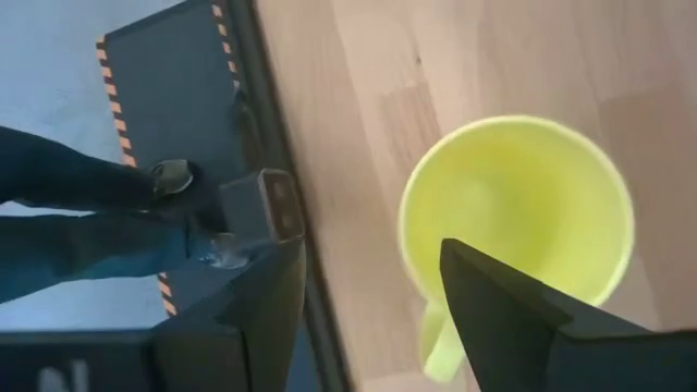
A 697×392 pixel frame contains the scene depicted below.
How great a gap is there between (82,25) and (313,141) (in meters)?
0.97

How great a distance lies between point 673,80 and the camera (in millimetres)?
208

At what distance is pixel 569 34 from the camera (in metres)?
0.22

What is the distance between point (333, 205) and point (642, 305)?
199mm

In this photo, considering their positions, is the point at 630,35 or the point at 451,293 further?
the point at 630,35

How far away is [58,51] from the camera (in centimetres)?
90.3

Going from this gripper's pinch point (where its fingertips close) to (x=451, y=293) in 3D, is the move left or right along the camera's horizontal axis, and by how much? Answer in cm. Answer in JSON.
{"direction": "right", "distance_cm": 2.0}

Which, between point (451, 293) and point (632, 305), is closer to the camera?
point (451, 293)

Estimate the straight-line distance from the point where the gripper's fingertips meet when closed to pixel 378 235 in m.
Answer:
0.14

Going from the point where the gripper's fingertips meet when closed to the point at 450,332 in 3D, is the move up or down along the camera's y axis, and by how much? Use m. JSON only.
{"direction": "down", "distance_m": 0.040}

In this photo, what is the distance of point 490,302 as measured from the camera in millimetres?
80

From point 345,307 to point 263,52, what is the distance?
0.19m

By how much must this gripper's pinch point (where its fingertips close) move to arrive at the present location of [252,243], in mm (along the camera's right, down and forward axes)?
(-62, 7, 89)

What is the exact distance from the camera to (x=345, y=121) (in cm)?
24.6

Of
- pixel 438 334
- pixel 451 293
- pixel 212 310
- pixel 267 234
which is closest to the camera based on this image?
pixel 212 310

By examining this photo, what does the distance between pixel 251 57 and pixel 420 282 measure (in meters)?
0.20

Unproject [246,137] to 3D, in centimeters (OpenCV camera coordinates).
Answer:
(-6.2, -3.7, 22.9)

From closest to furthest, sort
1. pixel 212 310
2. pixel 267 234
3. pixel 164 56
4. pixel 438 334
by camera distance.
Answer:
pixel 212 310, pixel 438 334, pixel 267 234, pixel 164 56

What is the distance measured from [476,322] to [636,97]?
21.0 centimetres

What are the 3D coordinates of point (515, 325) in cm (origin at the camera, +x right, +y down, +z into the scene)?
(3.4, 2.5, 7.1)

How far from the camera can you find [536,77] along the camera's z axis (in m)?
0.22

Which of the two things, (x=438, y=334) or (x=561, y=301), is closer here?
(x=561, y=301)

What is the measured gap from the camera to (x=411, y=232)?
15.3 centimetres

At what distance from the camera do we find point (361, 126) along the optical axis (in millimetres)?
244

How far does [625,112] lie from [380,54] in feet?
0.50

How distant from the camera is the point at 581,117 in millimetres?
218

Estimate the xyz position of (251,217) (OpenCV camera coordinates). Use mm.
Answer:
(-51, 11, 198)
